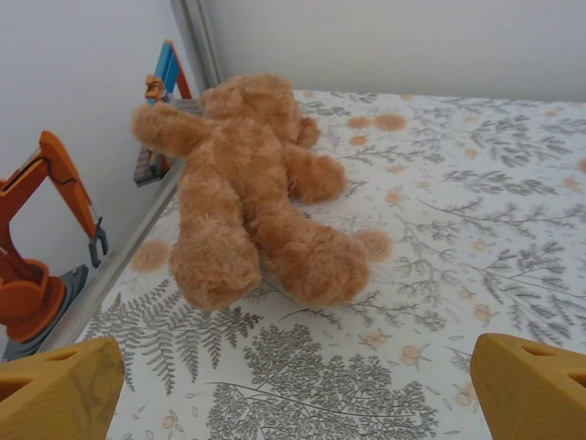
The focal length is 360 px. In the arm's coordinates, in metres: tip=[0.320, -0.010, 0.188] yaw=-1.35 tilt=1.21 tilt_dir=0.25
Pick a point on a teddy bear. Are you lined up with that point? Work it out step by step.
Teddy bear: at (247, 193)
Going straight down, the gripper lands: below the picture
Error right in the picture: about -0.052 m
Error up in the picture: about 0.197 m
Picture right, in the arm's axes = (cos(yaw), sin(yaw)) = (cos(-1.35), sin(-1.35)) = (0.219, -0.976)
Picture up, in the arm's axes = (-sin(yaw), cos(yaw)) = (0.976, 0.219)
Move = error right * picture right + error up * picture up = -0.052 * (0.219, -0.976) + 0.197 * (0.976, 0.219) = (0.181, 0.094) m
Goal = tip + move = (0.320, -0.010) + (0.181, 0.094) = (0.501, 0.084) m
Distance to move = sqrt(0.181^2 + 0.094^2) = 0.204 m
Lined up (within 0.02 m)? 0.204 >= 0.02, so no
